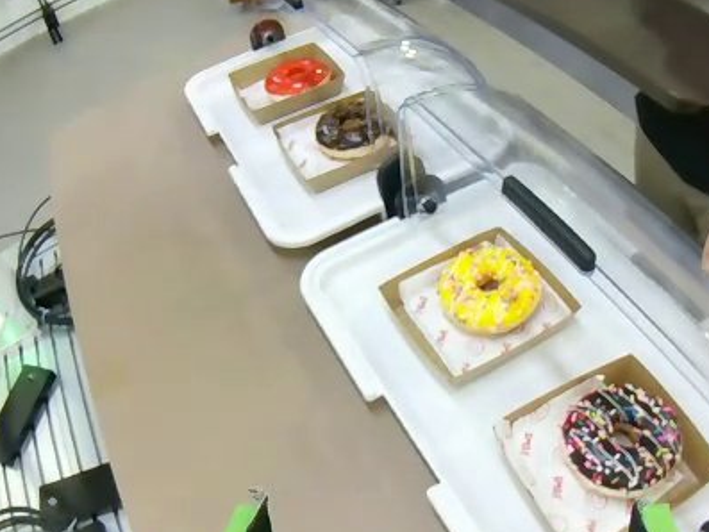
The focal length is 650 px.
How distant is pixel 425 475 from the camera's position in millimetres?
507

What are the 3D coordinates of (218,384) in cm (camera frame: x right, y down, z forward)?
(-13.2, 11.2, 60.7)

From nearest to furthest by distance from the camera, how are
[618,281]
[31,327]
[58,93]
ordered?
[618,281] < [31,327] < [58,93]

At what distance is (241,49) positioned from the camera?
105.6 cm

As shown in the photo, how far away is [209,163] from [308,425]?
0.428 meters

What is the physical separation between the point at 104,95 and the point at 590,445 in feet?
9.131

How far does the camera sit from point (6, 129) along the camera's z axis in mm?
2771

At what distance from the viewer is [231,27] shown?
116.35 inches

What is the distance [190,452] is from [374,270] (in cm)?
25.3

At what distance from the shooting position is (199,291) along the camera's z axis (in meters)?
0.694

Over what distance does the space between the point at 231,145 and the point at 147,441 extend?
0.412m

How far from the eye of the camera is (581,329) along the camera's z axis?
1.863 ft

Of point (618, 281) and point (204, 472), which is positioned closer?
point (618, 281)

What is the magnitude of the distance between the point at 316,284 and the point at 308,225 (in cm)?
10.2

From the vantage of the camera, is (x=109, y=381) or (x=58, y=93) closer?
(x=109, y=381)

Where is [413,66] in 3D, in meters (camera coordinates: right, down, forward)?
(0.052, -0.188, 0.590)

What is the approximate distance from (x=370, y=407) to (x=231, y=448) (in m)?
0.131

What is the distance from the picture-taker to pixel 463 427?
524mm

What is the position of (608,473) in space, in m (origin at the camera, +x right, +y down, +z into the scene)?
(0.188, 0.153, 0.437)

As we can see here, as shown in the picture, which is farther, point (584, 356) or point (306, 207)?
point (306, 207)

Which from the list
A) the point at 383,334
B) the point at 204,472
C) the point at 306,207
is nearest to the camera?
the point at 204,472

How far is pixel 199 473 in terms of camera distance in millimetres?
546

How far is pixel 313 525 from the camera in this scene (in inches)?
19.49
